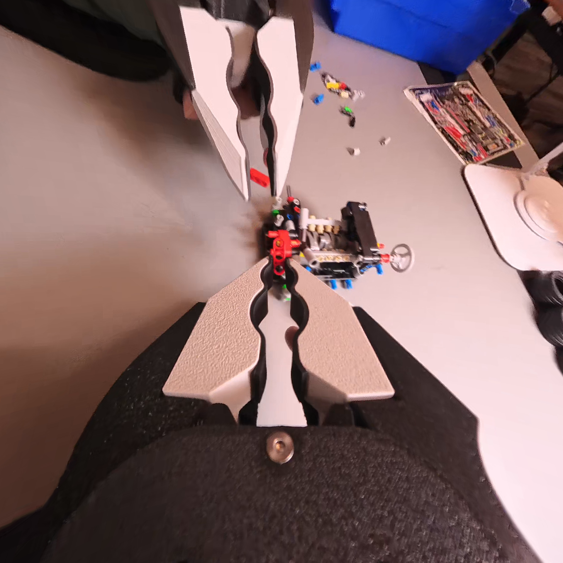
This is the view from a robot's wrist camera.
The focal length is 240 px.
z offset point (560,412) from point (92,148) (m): 0.034
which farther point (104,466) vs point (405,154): point (405,154)
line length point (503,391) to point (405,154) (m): 0.296
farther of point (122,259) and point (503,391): point (503,391)
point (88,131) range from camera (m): 0.207
